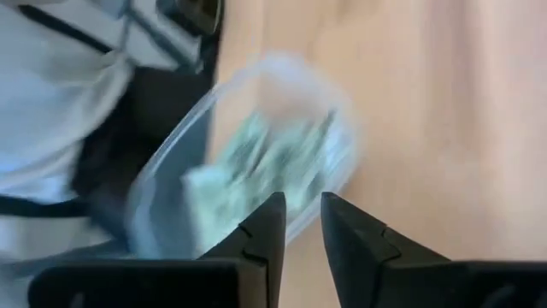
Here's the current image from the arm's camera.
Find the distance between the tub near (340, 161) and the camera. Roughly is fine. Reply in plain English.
The camera sees the tub near (340, 161) at a depth of 16 cm.
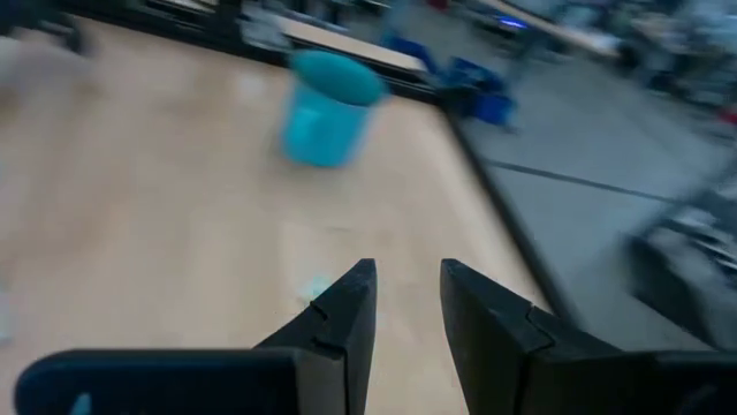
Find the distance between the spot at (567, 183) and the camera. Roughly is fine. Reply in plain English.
The camera sees the spot at (567, 183) at a depth of 273 cm.
